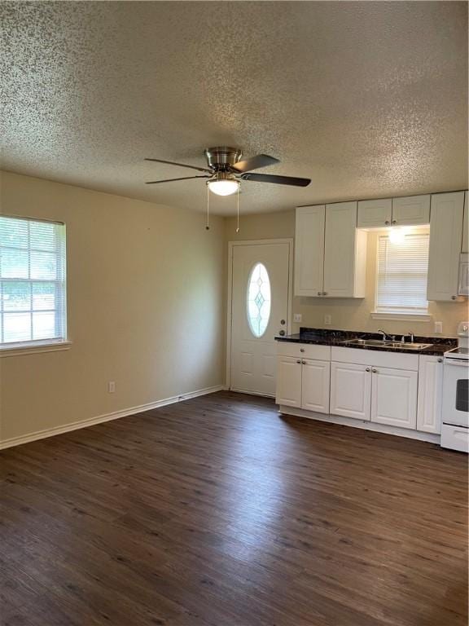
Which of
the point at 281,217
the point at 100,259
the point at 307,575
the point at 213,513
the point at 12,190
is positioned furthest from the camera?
the point at 281,217

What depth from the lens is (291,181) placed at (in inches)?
119

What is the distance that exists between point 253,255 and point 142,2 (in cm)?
469

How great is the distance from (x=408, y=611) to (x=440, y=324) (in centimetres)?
326

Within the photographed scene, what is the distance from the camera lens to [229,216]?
640cm

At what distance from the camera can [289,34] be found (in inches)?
69.1

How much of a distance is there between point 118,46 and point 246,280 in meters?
4.54

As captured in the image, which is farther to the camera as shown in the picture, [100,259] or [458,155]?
[100,259]

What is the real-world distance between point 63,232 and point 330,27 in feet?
11.3

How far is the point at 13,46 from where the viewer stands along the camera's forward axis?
74.2 inches

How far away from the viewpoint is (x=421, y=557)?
2482 millimetres

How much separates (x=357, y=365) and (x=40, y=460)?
125 inches

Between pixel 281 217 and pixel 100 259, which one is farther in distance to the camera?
pixel 281 217

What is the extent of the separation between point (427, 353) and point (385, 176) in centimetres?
172

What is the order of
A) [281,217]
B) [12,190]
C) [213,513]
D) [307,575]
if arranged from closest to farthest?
1. [307,575]
2. [213,513]
3. [12,190]
4. [281,217]

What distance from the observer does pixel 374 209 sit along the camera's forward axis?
4805 millimetres

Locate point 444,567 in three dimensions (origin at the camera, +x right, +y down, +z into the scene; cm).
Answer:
(113, 138, 239)

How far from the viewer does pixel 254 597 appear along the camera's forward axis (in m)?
2.12

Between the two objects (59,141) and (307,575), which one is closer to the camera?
(307,575)

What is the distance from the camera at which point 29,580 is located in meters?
2.23

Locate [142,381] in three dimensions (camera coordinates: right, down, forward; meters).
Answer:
(-1.11, 0.83, 5.35)

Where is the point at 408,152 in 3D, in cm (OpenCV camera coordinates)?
(126, -116, 320)

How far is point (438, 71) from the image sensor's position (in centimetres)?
203
